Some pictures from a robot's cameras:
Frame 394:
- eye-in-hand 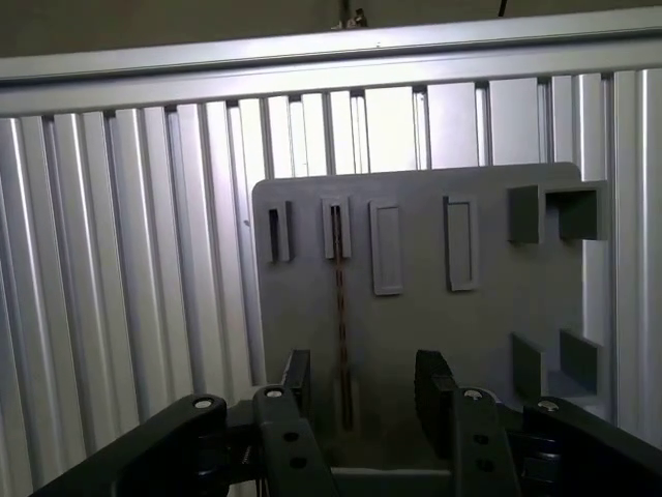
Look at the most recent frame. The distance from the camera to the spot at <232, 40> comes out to 25.4 centimeters.
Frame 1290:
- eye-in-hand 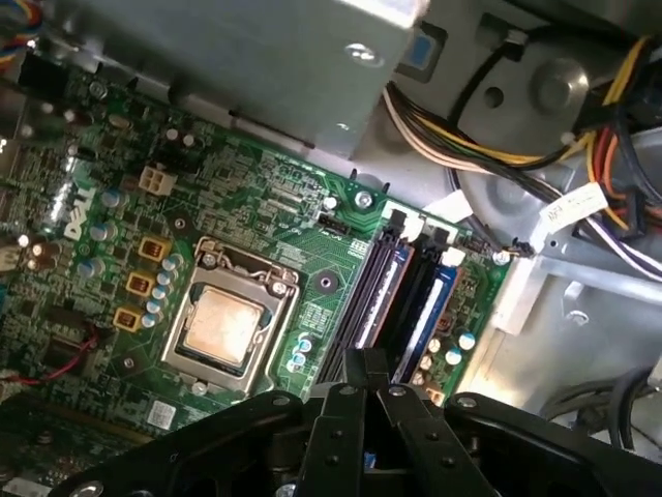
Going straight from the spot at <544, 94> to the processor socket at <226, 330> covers 19.4 centimeters.
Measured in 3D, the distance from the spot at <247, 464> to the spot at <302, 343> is 9.7 centimeters.
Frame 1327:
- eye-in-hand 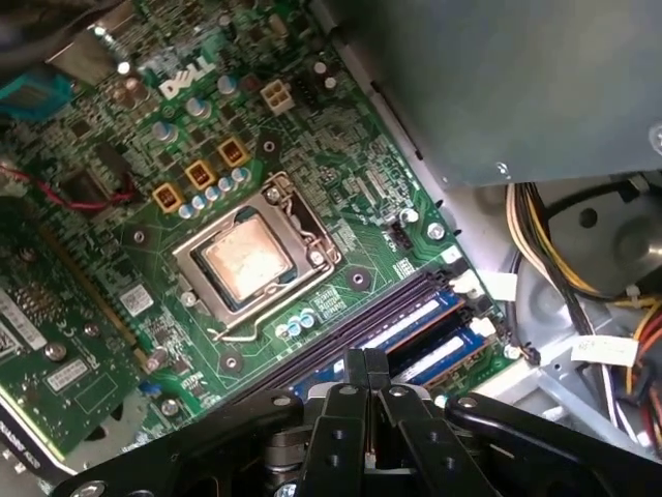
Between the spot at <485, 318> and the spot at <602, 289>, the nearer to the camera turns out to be the spot at <485, 318>.
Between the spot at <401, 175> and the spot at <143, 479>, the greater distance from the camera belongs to the spot at <401, 175>.
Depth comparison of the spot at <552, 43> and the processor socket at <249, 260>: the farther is the processor socket at <249, 260>.
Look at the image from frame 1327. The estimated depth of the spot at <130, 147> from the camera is 19.0 centimeters.
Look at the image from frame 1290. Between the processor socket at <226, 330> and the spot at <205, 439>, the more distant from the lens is the processor socket at <226, 330>.
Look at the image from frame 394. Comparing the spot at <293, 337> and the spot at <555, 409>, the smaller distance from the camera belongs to the spot at <555, 409>.
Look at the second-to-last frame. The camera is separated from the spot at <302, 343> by 19.5 centimeters.
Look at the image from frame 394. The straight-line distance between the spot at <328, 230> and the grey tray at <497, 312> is 12.1 centimeters.
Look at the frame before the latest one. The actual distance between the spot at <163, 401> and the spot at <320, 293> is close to 9.7 centimeters.
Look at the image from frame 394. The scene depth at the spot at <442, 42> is 25.2 centimeters.
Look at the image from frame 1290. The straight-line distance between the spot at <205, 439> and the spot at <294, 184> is 12.7 centimeters.
